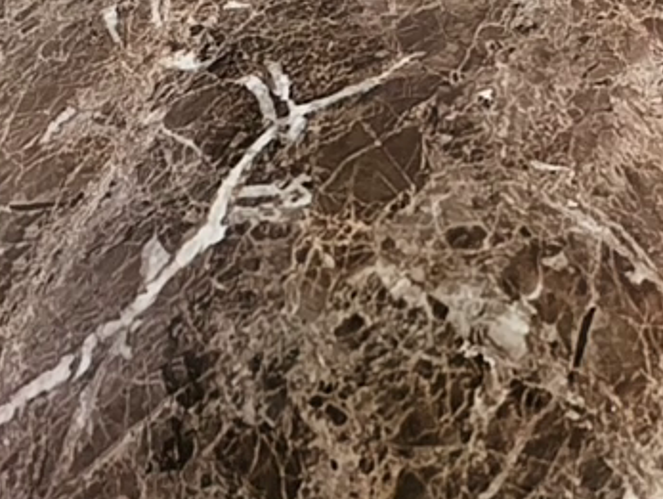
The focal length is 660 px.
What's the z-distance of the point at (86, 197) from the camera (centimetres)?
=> 18.8 cm
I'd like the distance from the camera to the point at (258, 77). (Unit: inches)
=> 8.1 in
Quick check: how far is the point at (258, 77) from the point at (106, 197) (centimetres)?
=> 6.1 cm
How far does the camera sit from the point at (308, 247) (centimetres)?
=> 17.3 cm
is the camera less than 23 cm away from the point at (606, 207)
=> yep
